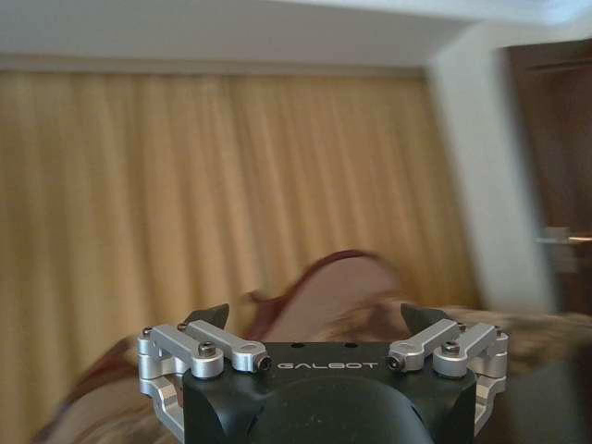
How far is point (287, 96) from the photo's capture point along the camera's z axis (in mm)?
2019

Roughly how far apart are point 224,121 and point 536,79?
145.9cm

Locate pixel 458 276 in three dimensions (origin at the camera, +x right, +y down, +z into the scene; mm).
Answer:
(959, 296, 2159)

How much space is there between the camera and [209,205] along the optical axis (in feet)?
5.81

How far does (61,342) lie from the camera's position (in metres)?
1.49

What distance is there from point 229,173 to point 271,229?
0.35 metres

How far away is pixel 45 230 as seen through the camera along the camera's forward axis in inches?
59.82

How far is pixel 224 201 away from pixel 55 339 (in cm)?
92.0

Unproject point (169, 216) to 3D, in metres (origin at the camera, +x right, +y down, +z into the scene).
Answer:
(-0.597, -0.045, 1.705)

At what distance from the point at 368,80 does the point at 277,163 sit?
2.683 feet

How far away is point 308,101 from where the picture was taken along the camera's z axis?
205.1 cm

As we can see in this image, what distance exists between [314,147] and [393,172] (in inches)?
19.67

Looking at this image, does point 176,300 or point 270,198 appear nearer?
point 176,300

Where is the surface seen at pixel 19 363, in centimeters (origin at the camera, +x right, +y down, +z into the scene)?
(-109.5, 54.0, 142.7)

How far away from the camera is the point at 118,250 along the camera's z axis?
1607mm

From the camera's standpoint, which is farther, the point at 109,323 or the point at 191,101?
the point at 191,101

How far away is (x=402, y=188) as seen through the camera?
214.2 centimetres

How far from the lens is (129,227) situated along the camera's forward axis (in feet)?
5.36

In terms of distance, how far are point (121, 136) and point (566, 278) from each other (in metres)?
2.08

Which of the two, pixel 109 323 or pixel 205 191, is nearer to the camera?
pixel 109 323

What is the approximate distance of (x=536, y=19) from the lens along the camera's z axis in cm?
173.4
